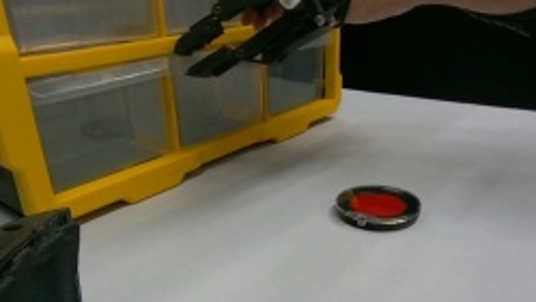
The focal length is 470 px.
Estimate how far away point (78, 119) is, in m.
0.333
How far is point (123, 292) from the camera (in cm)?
26.8
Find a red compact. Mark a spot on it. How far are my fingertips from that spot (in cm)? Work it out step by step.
Where the fingertips would meet: pixel (304, 242), depth ≈ 11.4 cm
Red compact: pixel (379, 208), depth ≈ 33.9 cm
Forward = object depth − fingertip depth = 33.9 − 11.4 = 22.5 cm
Right of the fingertips ≈ 7.4 cm
Down from the fingertips ≈ -1.0 cm
Total distance = √(forward² + right² + down²) = √(22.5² + 7.4² + (-1.0)²) = 23.7 cm
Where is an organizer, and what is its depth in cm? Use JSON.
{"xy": [104, 126], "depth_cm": 35.1}
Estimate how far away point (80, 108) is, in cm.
33.2
